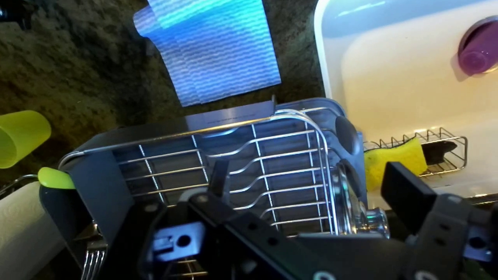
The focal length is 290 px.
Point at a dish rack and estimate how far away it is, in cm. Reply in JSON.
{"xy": [289, 146], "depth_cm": 41.9}
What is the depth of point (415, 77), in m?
0.61
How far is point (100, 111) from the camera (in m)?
0.47
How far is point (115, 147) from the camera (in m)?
0.36
